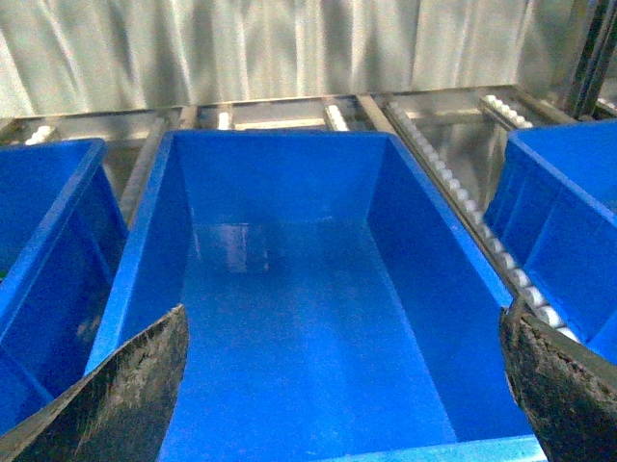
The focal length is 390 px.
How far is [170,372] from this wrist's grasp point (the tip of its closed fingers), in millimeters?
43

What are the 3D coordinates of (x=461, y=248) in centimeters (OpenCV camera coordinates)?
(16.2, 1.4, 40.5)

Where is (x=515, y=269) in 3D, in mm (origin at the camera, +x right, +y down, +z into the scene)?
(307, 51, 568)

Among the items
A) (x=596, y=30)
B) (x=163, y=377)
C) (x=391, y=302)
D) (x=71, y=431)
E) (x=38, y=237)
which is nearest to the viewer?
(x=71, y=431)

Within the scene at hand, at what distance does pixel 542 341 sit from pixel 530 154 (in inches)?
21.88

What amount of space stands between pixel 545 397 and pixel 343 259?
54.6 centimetres

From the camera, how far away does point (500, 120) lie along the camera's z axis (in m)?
1.01

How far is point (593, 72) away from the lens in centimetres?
92.4

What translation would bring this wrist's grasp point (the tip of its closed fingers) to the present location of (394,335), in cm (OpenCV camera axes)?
(10.7, 11.0, 40.9)

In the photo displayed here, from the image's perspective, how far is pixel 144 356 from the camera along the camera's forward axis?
8.1 cm

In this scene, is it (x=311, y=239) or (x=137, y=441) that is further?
(x=311, y=239)

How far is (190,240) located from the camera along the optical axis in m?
0.63

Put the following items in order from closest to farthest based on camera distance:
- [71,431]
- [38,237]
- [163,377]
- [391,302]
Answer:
[71,431], [163,377], [38,237], [391,302]

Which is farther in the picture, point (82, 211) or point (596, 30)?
point (596, 30)

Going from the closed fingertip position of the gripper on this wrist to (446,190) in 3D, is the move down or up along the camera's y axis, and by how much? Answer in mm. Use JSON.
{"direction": "up", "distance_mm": 103}

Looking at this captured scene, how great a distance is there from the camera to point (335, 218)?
2.307 ft

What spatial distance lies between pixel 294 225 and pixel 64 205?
367 mm

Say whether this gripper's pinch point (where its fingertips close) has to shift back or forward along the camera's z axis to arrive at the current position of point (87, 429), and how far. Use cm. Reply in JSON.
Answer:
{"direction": "back", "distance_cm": 3.5}

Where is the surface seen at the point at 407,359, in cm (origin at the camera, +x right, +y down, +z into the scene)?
(12.4, 15.5, 48.0)

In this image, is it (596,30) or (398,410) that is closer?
(398,410)

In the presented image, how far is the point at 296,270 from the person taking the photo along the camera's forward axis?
60.1 centimetres

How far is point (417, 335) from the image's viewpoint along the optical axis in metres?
0.51

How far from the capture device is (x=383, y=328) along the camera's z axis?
1.700 feet

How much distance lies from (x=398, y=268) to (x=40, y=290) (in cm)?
45.3

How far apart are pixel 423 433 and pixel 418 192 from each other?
0.967ft

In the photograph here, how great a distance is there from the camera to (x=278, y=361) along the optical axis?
1.547 ft

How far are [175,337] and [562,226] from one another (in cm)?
56.1
